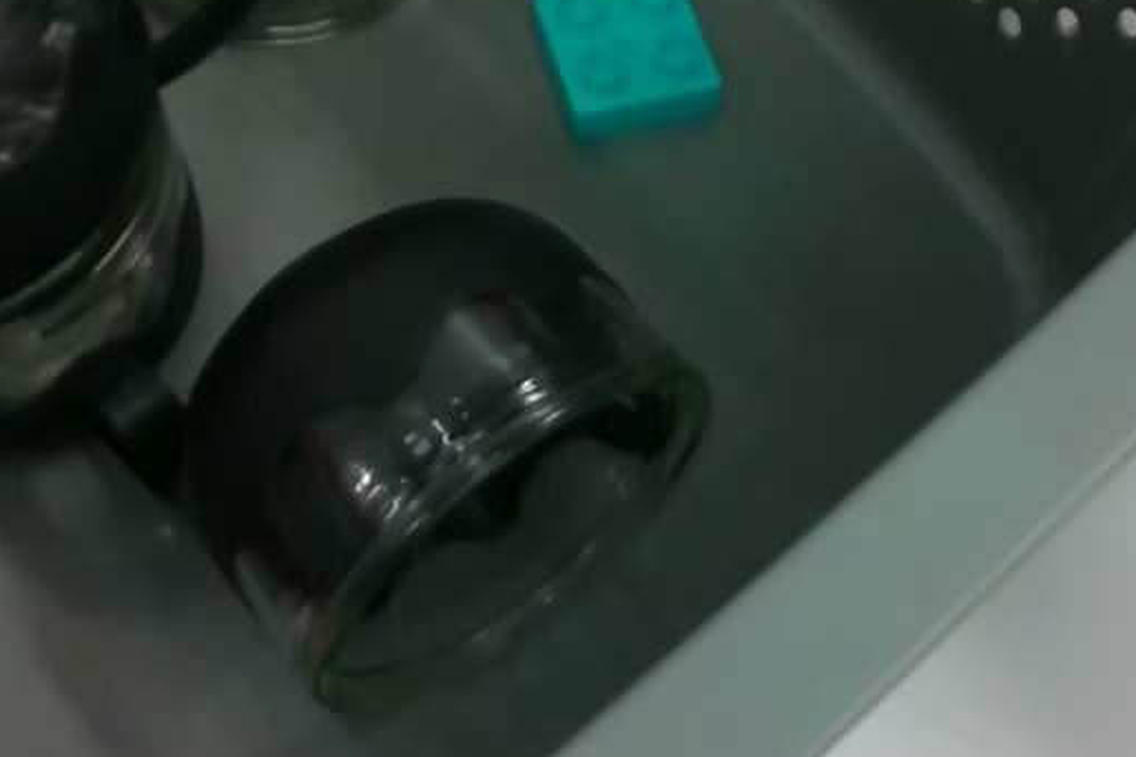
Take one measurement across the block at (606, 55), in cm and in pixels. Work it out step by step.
Actual size ≈ 3.2 cm
Edge pixels: (550, 68), (702, 35)
Size in pixels = sqrt((702 - 550)^2 + (68 - 35)^2) = 156 px
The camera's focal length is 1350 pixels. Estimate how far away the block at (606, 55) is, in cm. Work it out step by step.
Distance = focal length * actual size / size in pixels = 1350 * 3.2 / 156 = 27.7 cm
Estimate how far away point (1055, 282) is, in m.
0.269
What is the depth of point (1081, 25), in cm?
23.9
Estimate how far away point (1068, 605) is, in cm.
24.9
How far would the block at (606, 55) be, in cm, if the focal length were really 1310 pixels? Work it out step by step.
Distance = focal length * actual size / size in pixels = 1310 * 3.2 / 156 = 26.9 cm
